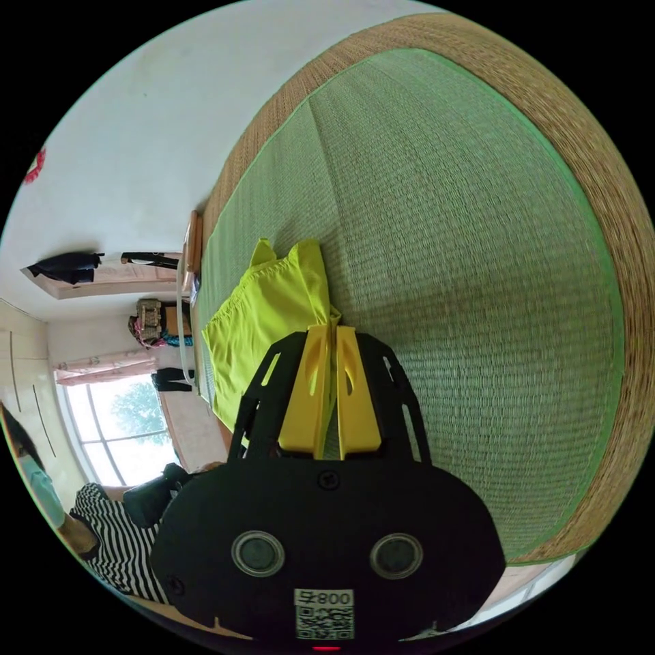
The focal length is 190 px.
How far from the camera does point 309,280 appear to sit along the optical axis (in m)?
0.165

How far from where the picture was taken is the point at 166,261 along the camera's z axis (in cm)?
89.8

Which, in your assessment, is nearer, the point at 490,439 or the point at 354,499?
the point at 354,499

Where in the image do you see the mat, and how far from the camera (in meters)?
(464, 239), 0.094 meters

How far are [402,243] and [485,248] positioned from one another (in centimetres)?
5.7

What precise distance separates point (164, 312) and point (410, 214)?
2489mm

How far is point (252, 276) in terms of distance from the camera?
21.7cm

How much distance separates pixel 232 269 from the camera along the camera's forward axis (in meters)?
0.367

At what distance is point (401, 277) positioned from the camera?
0.127 meters

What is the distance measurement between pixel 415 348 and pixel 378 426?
75 millimetres

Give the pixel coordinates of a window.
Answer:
(123,424)

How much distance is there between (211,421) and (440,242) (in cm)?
333.7

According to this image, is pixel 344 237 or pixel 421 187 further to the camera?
pixel 344 237

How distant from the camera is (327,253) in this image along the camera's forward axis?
0.568 ft

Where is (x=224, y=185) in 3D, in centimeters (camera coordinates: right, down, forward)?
(-32.0, -44.6, 42.1)

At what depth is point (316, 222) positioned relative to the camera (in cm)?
17.9

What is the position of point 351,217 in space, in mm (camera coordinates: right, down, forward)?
(17, -102, 150)

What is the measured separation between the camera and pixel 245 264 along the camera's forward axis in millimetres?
315

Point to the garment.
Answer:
[266, 321]

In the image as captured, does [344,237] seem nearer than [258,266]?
Yes
